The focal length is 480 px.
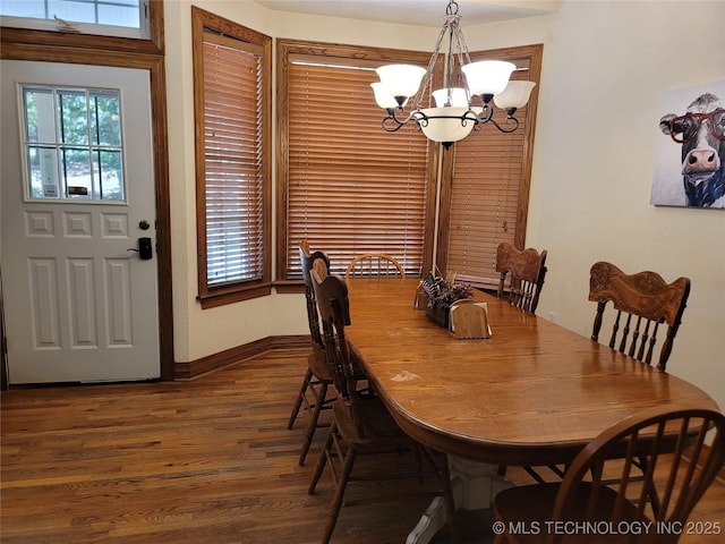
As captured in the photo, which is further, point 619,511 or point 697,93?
point 697,93

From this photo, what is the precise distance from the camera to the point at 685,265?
252 centimetres

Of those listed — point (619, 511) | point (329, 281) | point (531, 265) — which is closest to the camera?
point (619, 511)

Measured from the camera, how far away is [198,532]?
6.28 ft

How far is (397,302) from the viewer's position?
8.39ft

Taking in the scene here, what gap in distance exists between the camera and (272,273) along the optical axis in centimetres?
392

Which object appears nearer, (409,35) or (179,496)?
(179,496)

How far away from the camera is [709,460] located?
111 cm

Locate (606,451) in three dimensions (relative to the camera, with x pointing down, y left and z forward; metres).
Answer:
(0.40, -0.54, 1.06)

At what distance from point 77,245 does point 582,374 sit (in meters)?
2.96

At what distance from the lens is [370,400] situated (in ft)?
6.83

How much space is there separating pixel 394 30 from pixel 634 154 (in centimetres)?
201

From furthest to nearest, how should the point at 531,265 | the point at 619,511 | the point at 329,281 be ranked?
the point at 531,265
the point at 329,281
the point at 619,511

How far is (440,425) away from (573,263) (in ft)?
8.46

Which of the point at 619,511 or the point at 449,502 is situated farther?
the point at 449,502

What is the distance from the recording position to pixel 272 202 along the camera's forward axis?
382 centimetres

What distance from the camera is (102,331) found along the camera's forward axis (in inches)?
125

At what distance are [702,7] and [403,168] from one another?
7.03 feet

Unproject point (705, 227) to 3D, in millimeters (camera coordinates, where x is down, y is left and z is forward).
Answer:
(-223, -1707, 2406)

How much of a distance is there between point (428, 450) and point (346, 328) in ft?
1.93

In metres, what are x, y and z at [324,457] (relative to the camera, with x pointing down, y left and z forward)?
(0.79, 0.16, 2.05)

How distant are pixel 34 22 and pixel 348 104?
207 cm

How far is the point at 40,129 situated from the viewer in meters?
2.92
